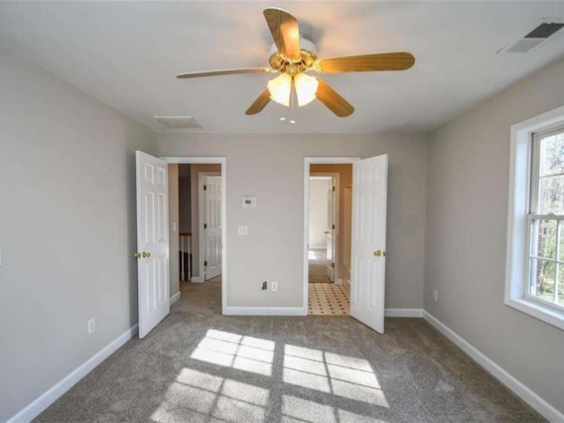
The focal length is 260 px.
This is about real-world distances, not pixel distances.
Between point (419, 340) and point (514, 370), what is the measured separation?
0.89 meters

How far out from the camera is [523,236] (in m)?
1.96

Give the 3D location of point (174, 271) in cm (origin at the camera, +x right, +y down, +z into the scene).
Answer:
(-159, 89, 401)

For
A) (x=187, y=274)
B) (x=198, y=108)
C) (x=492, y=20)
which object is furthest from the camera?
(x=187, y=274)

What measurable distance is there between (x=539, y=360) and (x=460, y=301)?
0.89 metres

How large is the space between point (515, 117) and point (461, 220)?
1070 millimetres

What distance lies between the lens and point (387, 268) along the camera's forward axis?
3.39 meters

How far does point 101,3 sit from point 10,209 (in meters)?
1.33

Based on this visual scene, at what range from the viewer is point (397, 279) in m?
3.39

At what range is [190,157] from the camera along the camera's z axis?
11.6ft

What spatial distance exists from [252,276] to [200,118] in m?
2.03

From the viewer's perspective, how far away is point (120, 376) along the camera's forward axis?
225 centimetres

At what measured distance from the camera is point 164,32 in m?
1.47

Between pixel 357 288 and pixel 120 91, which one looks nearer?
pixel 120 91

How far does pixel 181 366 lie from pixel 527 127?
3385 millimetres

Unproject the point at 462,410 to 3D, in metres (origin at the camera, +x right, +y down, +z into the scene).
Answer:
(1.26, 1.39, 1.77)

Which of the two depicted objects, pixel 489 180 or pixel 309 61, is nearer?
pixel 309 61

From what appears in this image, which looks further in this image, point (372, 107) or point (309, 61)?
point (372, 107)

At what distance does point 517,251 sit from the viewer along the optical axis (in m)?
1.98

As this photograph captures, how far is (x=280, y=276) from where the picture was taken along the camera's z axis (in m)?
3.49

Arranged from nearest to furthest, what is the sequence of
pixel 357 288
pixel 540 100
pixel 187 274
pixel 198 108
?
pixel 540 100, pixel 198 108, pixel 357 288, pixel 187 274

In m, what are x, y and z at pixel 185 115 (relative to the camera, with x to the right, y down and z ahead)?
(-1.01, -1.01, 2.84)

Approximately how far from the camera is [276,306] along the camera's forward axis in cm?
348
